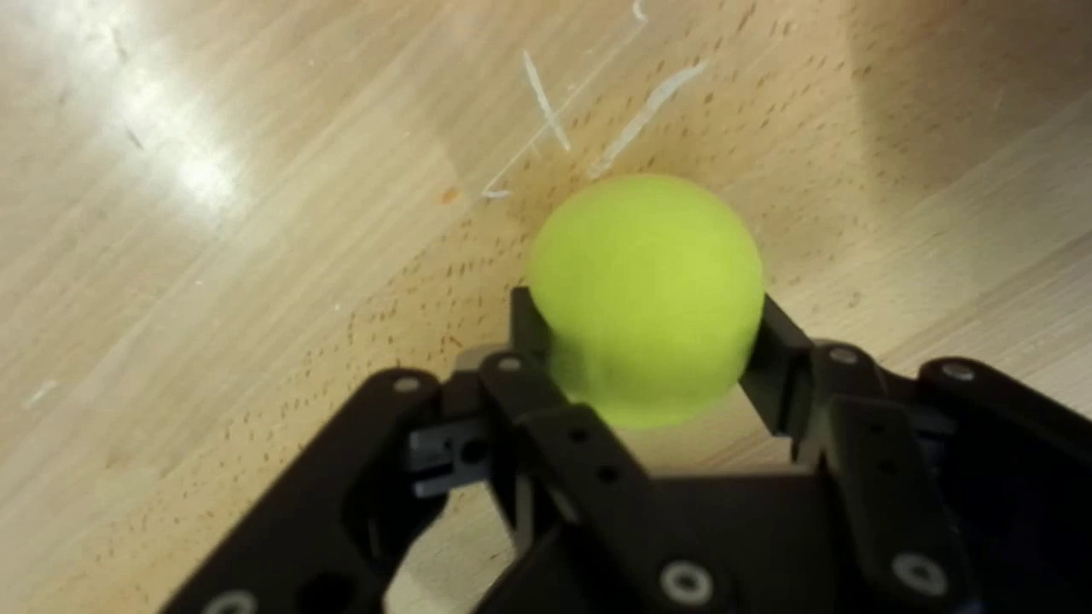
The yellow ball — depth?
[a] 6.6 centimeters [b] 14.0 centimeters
[b] 14.0 centimeters
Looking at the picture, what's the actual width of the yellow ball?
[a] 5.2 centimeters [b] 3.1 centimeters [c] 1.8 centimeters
[a] 5.2 centimeters
